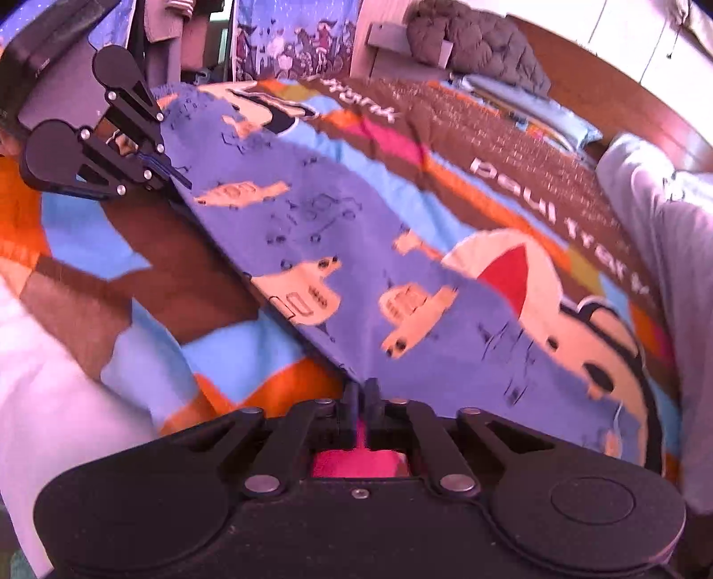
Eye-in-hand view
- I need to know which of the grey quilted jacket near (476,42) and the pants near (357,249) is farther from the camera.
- That's the grey quilted jacket.
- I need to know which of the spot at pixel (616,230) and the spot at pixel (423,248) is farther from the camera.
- That's the spot at pixel (616,230).
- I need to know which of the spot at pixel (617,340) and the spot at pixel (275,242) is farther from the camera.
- That's the spot at pixel (617,340).
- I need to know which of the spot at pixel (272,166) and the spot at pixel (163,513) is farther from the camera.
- That's the spot at pixel (272,166).
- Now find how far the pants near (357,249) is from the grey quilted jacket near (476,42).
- It comes to 146.1 centimeters.
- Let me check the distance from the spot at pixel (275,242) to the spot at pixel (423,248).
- Just about 12.6 centimeters.
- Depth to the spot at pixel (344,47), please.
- Around 105.3 centimeters.
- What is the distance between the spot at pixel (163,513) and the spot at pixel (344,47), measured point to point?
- Best guess: 147.8 centimeters.
